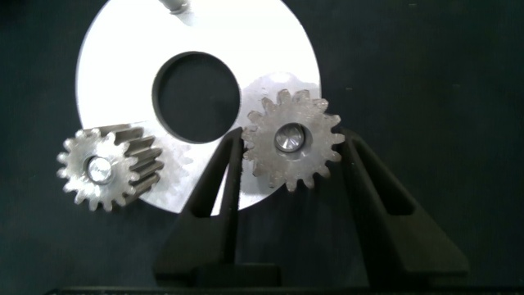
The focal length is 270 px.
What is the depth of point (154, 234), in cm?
17.1
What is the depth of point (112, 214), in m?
0.170
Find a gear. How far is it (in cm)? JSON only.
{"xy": [291, 139], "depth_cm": 11.2}
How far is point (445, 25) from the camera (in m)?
0.140
